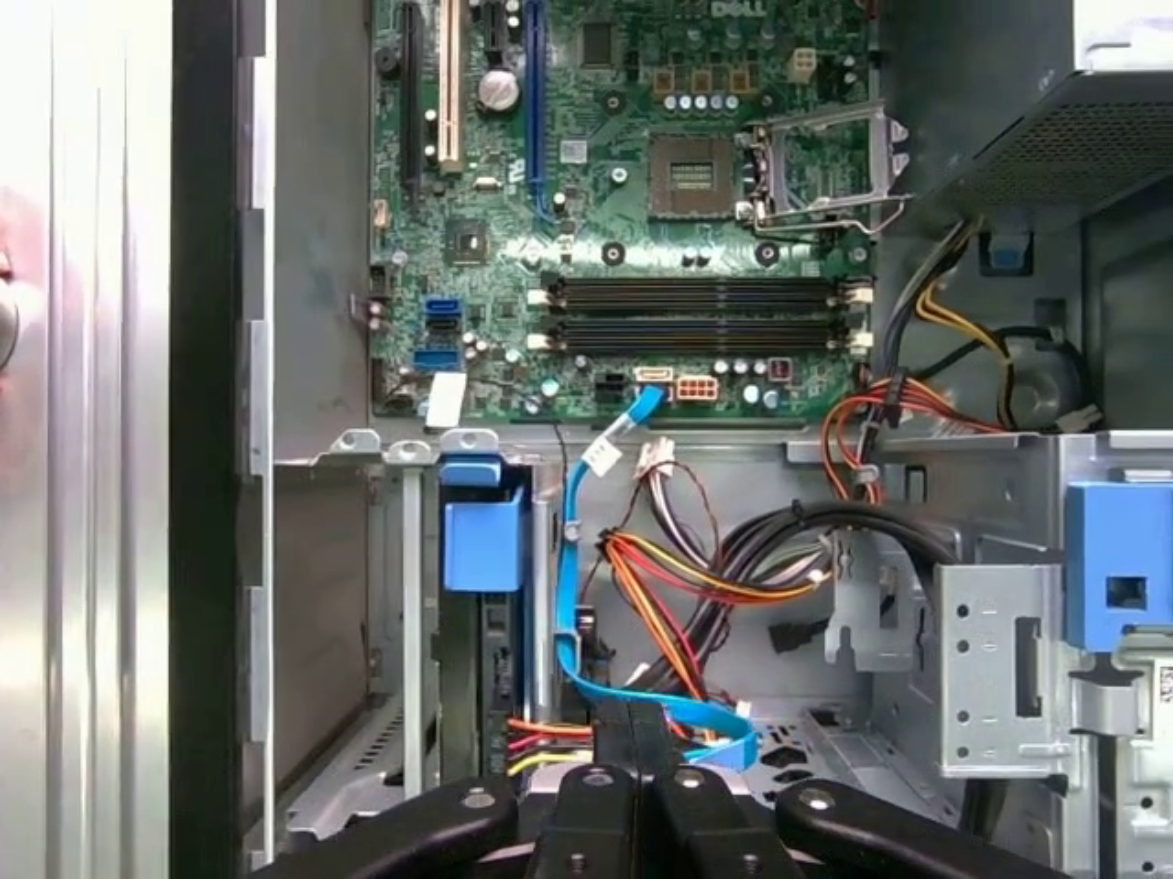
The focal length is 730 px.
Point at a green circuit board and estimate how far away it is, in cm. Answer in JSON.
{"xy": [653, 86], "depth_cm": 35.4}
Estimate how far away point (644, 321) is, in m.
0.346
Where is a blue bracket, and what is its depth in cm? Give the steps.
Pixel: (1118, 526)
Edge pixels: (1118, 484), (1118, 643)
Span in pixels = 643 - 484 = 159 px
Physical span ≈ 4.4 cm
Distance = focal length * physical span / span in pixels = 730 * 4.4 / 159 = 20.2 cm
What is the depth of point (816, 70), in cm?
35.0
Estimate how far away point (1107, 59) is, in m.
0.208
